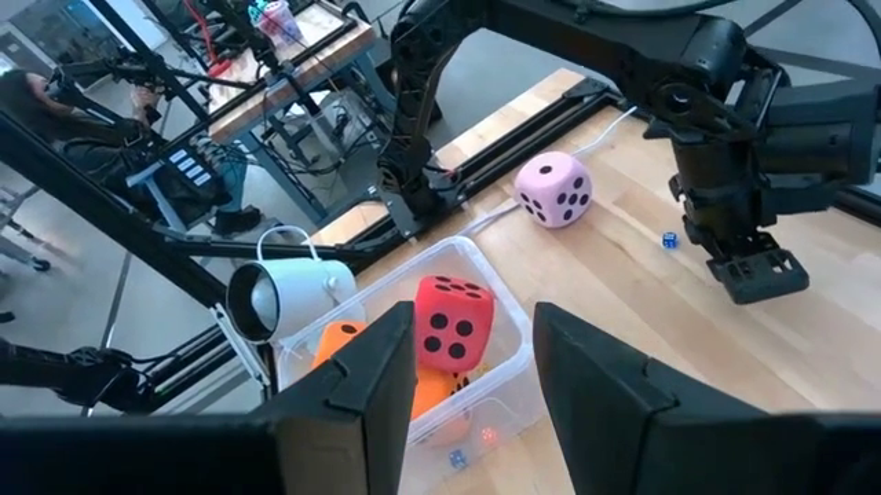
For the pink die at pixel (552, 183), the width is 96 millimeters.
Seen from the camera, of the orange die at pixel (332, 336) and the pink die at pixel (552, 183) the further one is the pink die.
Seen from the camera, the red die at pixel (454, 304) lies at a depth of 443 millimeters.
